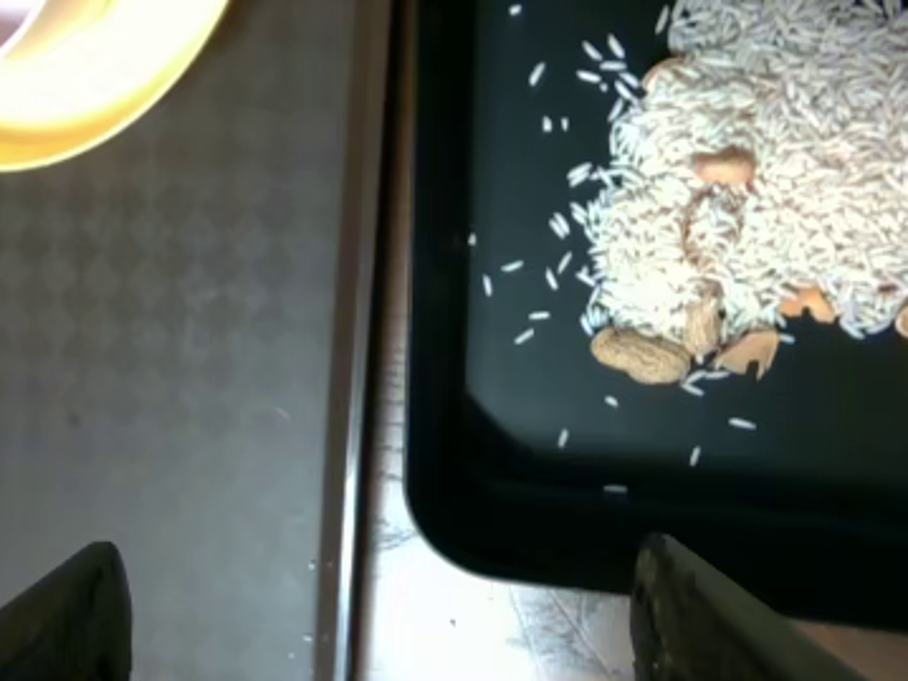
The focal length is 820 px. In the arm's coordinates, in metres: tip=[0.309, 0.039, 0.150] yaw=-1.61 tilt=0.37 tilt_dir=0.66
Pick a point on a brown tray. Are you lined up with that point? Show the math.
Brown tray: at (69, 365)
Spot straight below the gripper: (493, 350)
Gap right in the image ≈ -0.147 m
Gap up in the image ≈ -0.014 m
Image right, in the arm's axes = (cos(yaw), sin(yaw)) = (cos(-1.61), sin(-1.61)) = (-0.039, -0.999)
Image up, in the arm's axes = (-sin(yaw), cos(yaw)) = (0.999, -0.039)
Move = gap right × image right + gap up × image up = -0.147 × (-0.039, -0.999) + (-0.014) × (0.999, -0.039) = (-0.008, 0.147) m
Target = tip + move = (0.309, 0.039) + (-0.008, 0.147) = (0.301, 0.186) m
Distance to move = √((-0.008)² + 0.147²) = 0.147 m
Lined up (within 0.02 m)? 0.147 ≥ 0.02, so no
